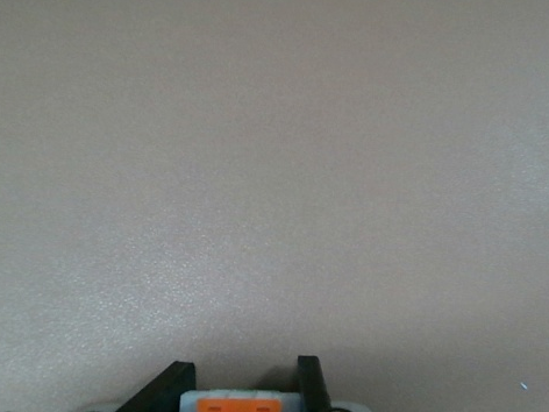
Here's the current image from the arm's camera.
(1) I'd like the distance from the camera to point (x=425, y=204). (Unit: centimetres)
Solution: About 19.4 centimetres.
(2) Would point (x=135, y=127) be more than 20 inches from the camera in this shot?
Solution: No.
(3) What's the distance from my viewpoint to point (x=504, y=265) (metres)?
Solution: About 0.192 metres.
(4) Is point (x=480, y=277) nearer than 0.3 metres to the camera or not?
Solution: Yes.
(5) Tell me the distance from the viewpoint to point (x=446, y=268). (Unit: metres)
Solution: About 0.188 metres.
